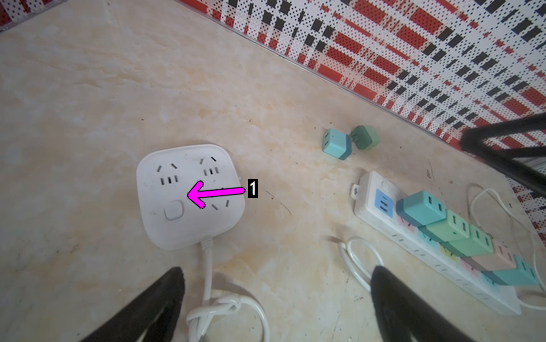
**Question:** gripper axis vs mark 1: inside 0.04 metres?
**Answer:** nope

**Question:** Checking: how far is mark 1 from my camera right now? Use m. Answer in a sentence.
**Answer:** The distance between the camera and mark 1 comes out to 0.198 metres.

